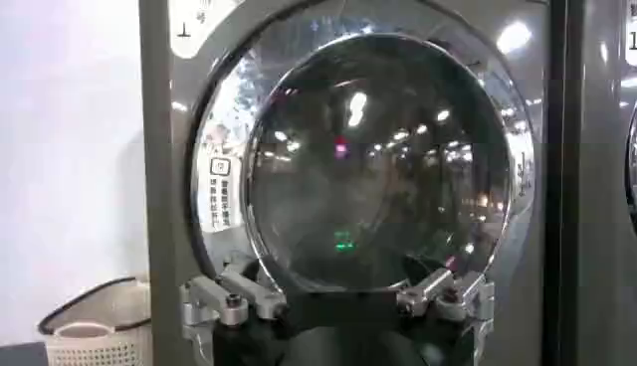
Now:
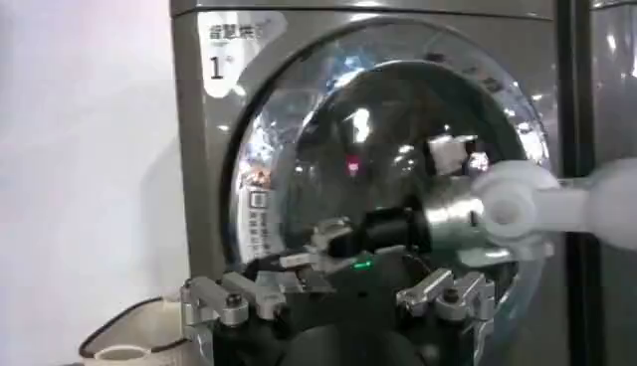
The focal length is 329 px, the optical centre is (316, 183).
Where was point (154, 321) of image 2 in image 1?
[122, 300]
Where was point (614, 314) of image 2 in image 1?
[587, 309]
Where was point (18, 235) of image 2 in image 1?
out of view
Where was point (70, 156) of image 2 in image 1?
[44, 127]
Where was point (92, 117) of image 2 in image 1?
[69, 88]
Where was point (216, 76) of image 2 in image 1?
[183, 34]
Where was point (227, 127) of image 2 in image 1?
[193, 91]
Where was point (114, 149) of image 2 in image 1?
[92, 122]
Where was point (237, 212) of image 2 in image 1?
[198, 179]
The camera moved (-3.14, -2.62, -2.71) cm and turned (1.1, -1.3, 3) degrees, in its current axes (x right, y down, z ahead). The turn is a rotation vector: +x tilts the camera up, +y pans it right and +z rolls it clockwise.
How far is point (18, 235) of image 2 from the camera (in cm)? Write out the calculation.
Same point in image 1: out of view, so can't triangulate
Estimated depth ~ 115.4 cm
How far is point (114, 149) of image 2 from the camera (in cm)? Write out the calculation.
Same point in image 1: (92, 122)
Lens distortion: small
Without the rotation = (92, 122) rotated by (-1.1, 1.3, -3) degrees = (101, 141)
Disparity in x = 101 - 114 = -13 px
Pixels from centre = 101 - 316 = -215 px
Depth = (focal length * move right - pixels from centre * move ahead) / disparity = (329 * (-3.14) - (-215) * (-2.71)) / (-13) = (-1033.06 - 582.65) / (-13) = -1615.71 / (-13) = 124.3 cm
